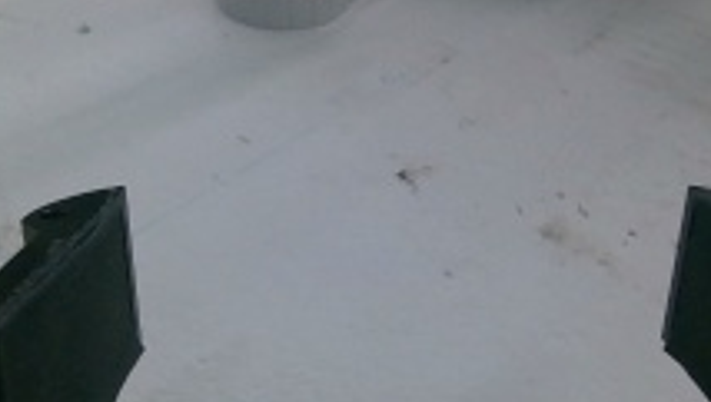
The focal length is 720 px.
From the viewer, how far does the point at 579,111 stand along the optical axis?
0.916ft

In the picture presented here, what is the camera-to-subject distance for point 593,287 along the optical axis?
21.2 centimetres

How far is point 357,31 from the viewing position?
0.313 metres

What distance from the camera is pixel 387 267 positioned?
213mm

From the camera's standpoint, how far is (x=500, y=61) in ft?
0.989

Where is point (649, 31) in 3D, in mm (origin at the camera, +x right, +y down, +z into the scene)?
(133, -77, 331)

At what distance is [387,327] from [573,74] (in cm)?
15.5

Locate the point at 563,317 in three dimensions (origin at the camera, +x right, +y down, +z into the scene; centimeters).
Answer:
(5.8, 3.3, 20.3)

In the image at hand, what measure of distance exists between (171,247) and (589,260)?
12.6 cm

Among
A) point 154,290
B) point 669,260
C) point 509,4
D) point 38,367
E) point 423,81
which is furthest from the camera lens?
point 509,4

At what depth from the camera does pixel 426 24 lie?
32.1 cm

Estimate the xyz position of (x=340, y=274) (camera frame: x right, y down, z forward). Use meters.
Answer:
(-0.004, 0.021, 0.210)

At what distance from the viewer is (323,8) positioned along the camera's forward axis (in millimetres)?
313

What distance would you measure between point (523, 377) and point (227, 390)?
76 millimetres

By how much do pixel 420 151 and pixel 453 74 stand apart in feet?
0.173

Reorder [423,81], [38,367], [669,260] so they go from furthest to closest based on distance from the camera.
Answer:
[423,81], [669,260], [38,367]

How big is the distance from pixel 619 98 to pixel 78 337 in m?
0.253

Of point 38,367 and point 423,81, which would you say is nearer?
point 38,367

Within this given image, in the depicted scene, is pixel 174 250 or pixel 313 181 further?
pixel 313 181

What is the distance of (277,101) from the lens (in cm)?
27.2

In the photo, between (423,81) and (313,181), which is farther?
(423,81)

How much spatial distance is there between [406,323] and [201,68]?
5.67 inches

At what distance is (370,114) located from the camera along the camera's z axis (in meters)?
0.268
